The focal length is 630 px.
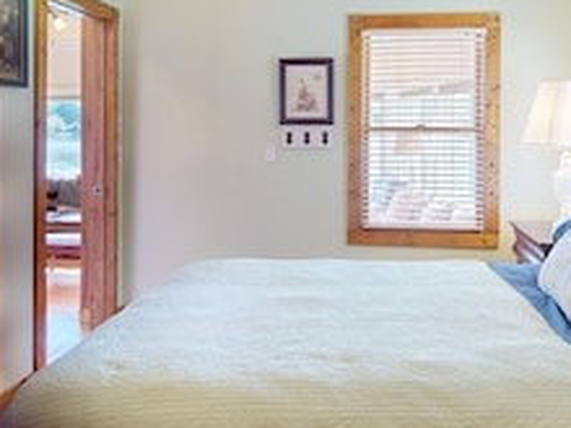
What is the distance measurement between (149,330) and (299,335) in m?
0.44

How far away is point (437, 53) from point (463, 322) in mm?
2688

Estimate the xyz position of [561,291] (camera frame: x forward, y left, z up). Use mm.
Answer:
(2015, -879, -233)

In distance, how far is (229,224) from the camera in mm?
4482

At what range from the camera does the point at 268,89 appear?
4.32m

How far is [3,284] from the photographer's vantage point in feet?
10.3

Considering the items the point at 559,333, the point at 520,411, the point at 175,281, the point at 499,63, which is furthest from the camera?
the point at 499,63

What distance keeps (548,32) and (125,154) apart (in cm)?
304

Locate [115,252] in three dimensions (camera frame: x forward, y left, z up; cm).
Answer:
(448, 116, -23)

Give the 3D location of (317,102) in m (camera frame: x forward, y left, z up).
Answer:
(4.29, -0.23, 0.79)

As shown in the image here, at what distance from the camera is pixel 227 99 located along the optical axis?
14.3 ft

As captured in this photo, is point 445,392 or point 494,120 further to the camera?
point 494,120

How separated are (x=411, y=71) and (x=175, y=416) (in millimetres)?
3308

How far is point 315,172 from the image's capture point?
4373 mm

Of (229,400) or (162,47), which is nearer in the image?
(229,400)

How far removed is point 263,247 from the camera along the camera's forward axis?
4479 millimetres

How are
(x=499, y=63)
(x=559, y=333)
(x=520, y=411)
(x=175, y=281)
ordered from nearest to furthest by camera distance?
(x=520, y=411) < (x=559, y=333) < (x=175, y=281) < (x=499, y=63)

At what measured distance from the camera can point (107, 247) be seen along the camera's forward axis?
4413mm

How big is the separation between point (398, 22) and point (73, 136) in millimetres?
4674

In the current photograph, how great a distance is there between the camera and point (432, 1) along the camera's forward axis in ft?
13.5

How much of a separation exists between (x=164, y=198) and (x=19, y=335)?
1.45 meters

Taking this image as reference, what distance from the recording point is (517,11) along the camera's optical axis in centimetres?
405
